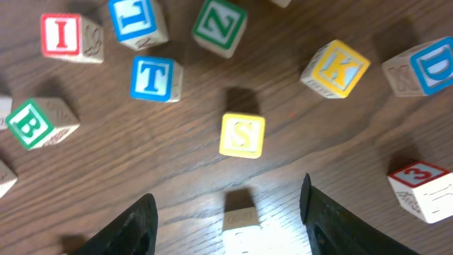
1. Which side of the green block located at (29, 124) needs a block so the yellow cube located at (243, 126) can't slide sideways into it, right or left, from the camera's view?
right
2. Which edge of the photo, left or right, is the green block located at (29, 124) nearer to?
left
